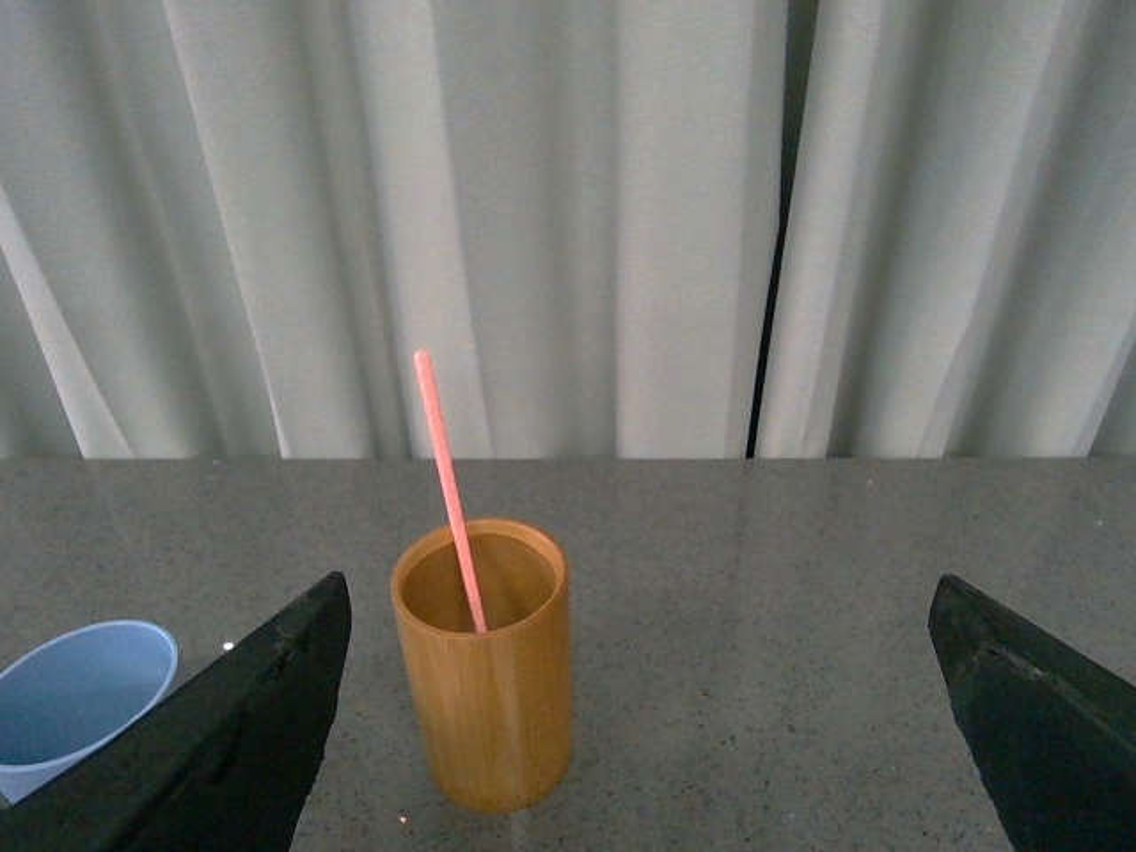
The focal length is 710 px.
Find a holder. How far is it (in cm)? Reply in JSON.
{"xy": [483, 675], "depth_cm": 29.8}
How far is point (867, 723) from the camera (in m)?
0.39
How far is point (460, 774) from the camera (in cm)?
33.9
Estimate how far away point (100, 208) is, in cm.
54.2
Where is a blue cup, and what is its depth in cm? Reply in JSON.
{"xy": [77, 702], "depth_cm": 32.8}
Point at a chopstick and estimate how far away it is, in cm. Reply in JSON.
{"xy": [448, 485], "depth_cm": 34.0}
